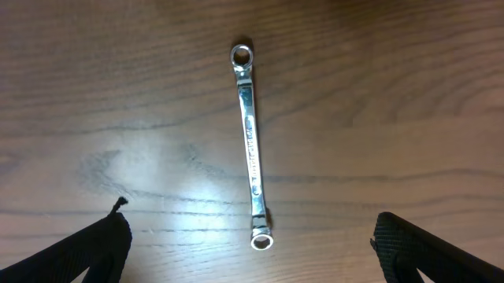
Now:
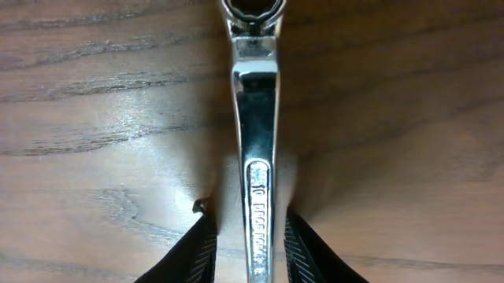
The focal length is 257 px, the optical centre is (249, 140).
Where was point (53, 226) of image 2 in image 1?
[154, 168]
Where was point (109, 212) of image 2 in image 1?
[182, 157]
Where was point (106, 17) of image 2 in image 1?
[191, 70]
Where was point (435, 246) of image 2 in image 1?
[343, 166]
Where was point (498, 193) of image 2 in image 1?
[360, 132]
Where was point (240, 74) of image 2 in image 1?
[239, 85]
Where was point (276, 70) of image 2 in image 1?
[251, 82]
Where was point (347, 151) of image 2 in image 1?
[286, 115]
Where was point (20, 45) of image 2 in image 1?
[159, 82]
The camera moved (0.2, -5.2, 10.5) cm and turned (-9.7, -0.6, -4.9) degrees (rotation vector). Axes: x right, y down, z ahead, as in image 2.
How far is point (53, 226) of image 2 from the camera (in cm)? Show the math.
Match in image 1: (154, 168)
Lens distortion: small
Without the rotation = (154, 168) rotated by (9.7, 0.6, 4.9) degrees = (157, 116)
Parallax in y = 116 - 226 = -110 px
Pixels from centre = 116 - 140 = -24 px
Depth = (focal length × move down - pixels from centre × move ahead) / parallax = (257 × (-5.2) - (-24) × 10.5) / (-110) = (-1336.4 - (-252)) / (-110) = -1084.4 / (-110) = 9.9 cm
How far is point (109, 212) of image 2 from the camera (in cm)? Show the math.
Match in image 1: (182, 157)
Lens distortion: small
Without the rotation = (182, 157) rotated by (9.7, 0.6, 4.9) degrees = (185, 108)
Parallax in y = 108 - 212 = -104 px
Pixels from centre = 108 - 140 = -32 px
Depth = (focal length × move down - pixels from centre × move ahead) / parallax = (257 × (-5.2) - (-32) × 10.5) / (-104) = (-1336.4 - (-336)) / (-104) = -1000.4 / (-104) = 9.6 cm
